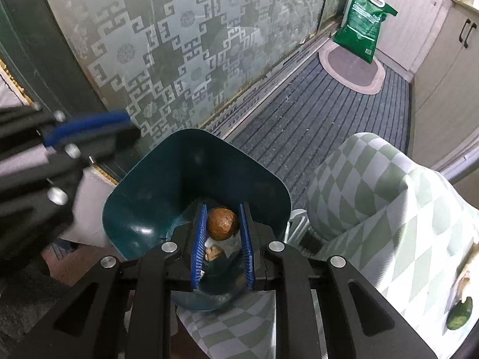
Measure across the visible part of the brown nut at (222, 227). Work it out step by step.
Actual span ≈ 2.1 cm
Endpoints: (222, 206), (222, 241)
Span in the image = 241 - 206 = 35 px
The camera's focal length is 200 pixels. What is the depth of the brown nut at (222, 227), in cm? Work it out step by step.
Depth = focal length * actual span / span in the image = 200 * 2.1 / 35 = 12.0 cm
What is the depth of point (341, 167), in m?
0.22
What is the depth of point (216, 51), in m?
0.35
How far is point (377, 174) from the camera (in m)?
0.13
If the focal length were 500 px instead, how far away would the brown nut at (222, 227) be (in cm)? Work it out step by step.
Depth = focal length * actual span / span in the image = 500 * 2.1 / 35 = 30.0 cm
